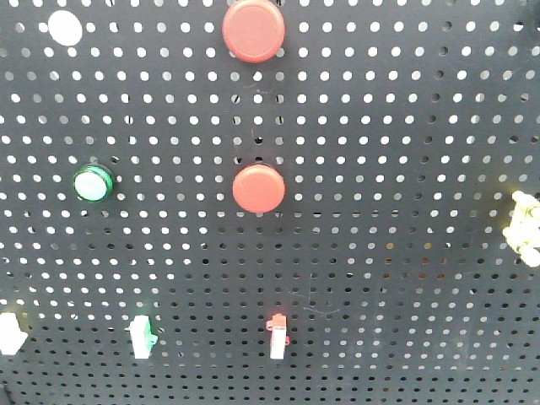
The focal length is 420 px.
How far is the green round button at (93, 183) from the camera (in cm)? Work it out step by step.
Opposite edges: (93, 164), (93, 202)
Real size ≈ 2.9 cm
Apparent size = 202 - 164 = 38 px
Depth = focal length * real size / apparent size = 420 * 2.9 / 38 = 32.1 cm
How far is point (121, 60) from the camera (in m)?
0.290
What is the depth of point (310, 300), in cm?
38.0
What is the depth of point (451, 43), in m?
0.282
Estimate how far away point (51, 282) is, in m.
0.373
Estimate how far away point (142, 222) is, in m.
0.343
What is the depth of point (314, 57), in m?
0.286
